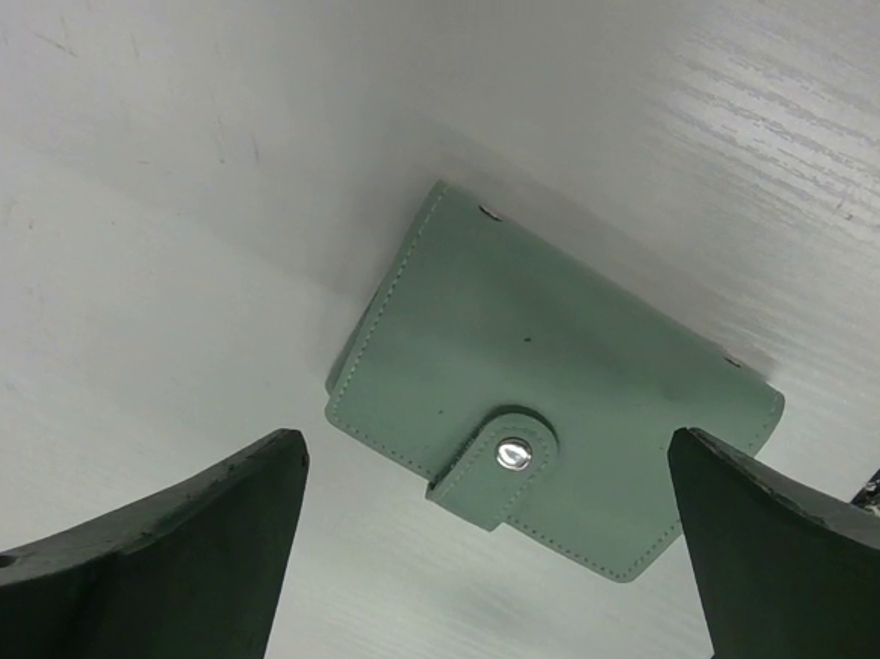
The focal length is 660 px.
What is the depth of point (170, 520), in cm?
9.1
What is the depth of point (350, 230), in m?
0.180
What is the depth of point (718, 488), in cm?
11.9
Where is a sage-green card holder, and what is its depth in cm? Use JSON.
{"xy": [520, 380], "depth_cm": 18.1}
